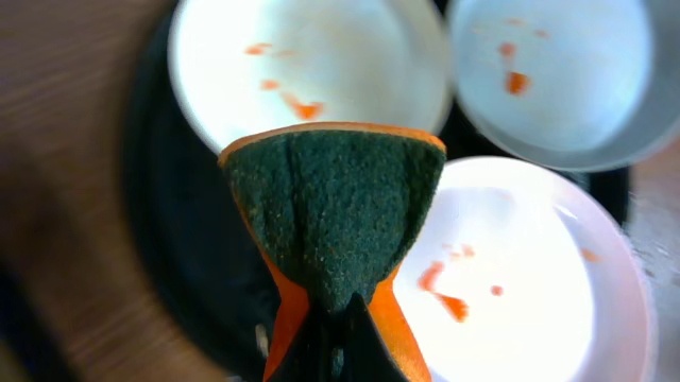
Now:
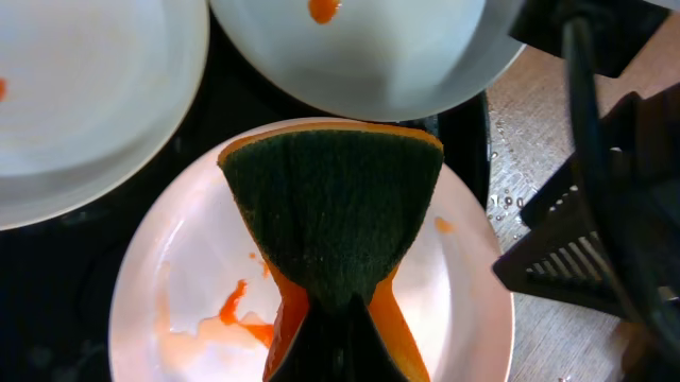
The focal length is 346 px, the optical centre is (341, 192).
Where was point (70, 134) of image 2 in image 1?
hidden
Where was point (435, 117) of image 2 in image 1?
[584, 174]
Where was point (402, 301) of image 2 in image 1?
[551, 308]
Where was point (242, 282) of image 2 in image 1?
[439, 263]
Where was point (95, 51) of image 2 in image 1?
[370, 92]
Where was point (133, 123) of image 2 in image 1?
hidden
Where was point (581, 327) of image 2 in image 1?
out of view
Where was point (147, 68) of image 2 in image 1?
[398, 107]
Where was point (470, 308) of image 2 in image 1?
[609, 325]
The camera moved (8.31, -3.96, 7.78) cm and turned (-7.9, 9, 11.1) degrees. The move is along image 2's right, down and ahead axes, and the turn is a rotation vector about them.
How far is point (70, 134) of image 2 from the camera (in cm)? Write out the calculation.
In image 1: hidden, so can't triangulate
Depth by eye: about 16.0 cm
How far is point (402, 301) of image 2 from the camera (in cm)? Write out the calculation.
In image 1: (551, 308)
Lens distortion: small
With the camera's turn undone = (551, 308) rotated by (7.9, -9, -11.1) degrees = (490, 218)
Disparity in x = 490 - 402 = 88 px
Pixels from centre = 490 - 341 = 149 px
Depth = (focal length * move right - pixels from centre * move ahead) / disparity = (346 * 8.31 - 149 * 7.78) / 88 = (2875.26 - 1159.22) / 88 = 1716.04 / 88 = 19.5 cm
